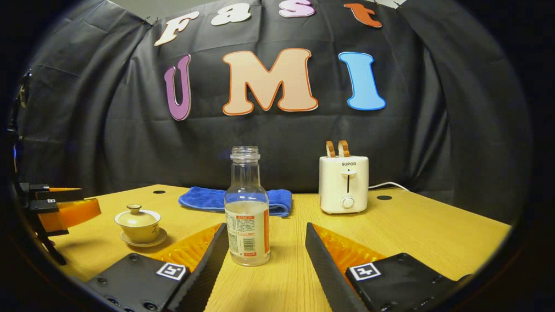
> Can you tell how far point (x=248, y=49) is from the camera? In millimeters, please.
641 mm from the camera.
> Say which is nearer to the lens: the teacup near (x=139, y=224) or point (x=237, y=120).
The closer one is the teacup near (x=139, y=224).
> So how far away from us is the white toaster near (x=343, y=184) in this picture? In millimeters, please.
The camera is 392 mm from the white toaster near (x=343, y=184).
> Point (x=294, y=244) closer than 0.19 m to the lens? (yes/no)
No
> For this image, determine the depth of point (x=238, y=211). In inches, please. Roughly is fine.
Its depth is about 8 in.
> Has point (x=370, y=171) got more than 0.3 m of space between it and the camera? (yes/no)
Yes
